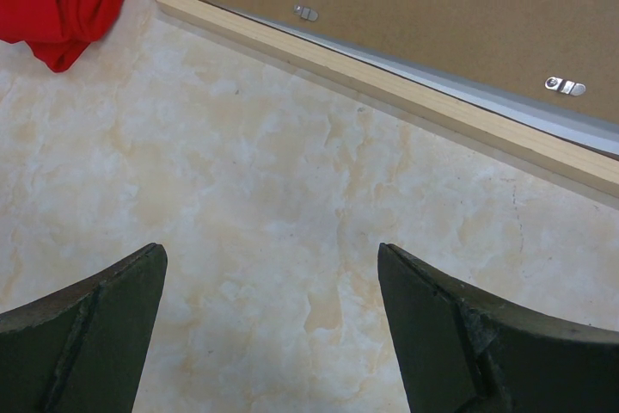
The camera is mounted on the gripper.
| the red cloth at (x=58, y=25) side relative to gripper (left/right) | left |
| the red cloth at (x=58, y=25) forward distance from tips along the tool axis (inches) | 9.5 |
